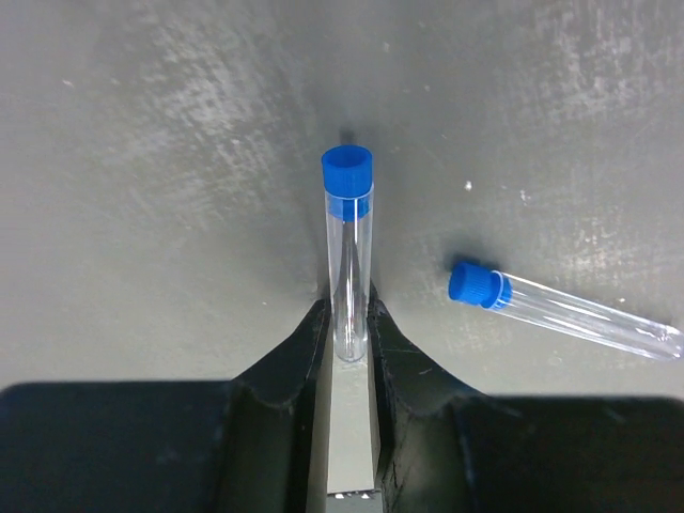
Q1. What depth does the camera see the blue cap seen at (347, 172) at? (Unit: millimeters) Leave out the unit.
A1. 99

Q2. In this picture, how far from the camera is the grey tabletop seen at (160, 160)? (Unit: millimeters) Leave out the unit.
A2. 118

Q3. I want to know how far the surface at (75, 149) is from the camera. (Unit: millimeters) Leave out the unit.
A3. 117

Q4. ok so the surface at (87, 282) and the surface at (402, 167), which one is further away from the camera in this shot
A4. surface at (87, 282)

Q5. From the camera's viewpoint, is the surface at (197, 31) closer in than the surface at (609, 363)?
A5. yep

